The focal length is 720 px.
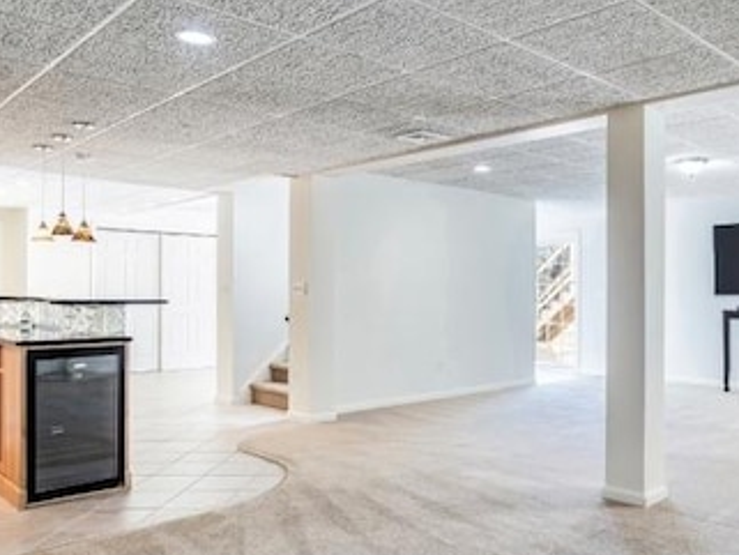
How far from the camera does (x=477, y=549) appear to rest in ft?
11.3

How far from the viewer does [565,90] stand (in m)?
4.11

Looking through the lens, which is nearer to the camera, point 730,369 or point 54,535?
point 54,535

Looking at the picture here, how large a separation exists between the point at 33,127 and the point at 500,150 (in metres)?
3.59

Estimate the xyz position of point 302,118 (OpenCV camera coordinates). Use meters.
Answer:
(-0.42, -1.07, 5.09)

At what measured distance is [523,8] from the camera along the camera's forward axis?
9.76 ft

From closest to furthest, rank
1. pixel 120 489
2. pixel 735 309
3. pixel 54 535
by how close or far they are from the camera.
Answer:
pixel 54 535 < pixel 120 489 < pixel 735 309

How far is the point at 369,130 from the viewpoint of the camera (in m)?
5.39

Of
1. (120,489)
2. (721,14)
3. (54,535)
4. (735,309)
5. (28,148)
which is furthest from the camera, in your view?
(735,309)

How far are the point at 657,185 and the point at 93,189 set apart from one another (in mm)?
7081

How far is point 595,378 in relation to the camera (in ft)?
33.2

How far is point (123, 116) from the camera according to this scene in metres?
5.17

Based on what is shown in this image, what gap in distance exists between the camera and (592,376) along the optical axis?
10.4 metres

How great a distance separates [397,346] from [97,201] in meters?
4.79

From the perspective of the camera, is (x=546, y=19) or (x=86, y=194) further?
(x=86, y=194)

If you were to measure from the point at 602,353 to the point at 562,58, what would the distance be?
812cm

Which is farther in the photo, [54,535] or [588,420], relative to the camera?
[588,420]

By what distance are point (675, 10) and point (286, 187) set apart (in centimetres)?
661

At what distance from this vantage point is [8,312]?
630 cm

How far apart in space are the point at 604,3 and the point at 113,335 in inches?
147

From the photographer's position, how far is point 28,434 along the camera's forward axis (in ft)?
15.0

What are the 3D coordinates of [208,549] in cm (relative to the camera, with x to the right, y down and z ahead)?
(-77, 133, 365)

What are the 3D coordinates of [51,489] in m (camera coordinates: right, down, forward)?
(-1.88, 1.29, 4.66)
